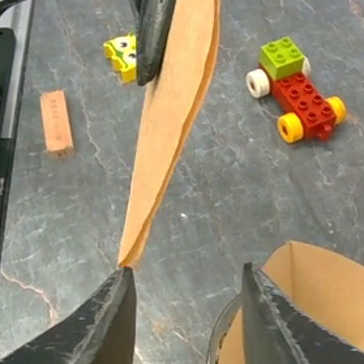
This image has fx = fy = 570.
Question: farther from camera: the surface at 269,349 than the surface at 259,246?
Answer: no

Question: Which has more distance from the camera: the surface at 327,30 or the surface at 183,299?
Answer: The surface at 327,30 is more distant.

Question: Give me the range from the camera to the surface at 34,107. I need it in metres.
Answer: Close to 0.583 metres.

Question: Find the distance between the surface at 170,21 and the camera. I need it in metres.
Answer: Roughly 0.166 metres.

Question: How much distance separates the camera from the surface at 67,116 (metres)?
Answer: The depth is 0.559 metres.

Question: Tell me how far it is between the surface at 259,246 and the surface at 327,30. I need it in metres.
Answer: Close to 0.284 metres.

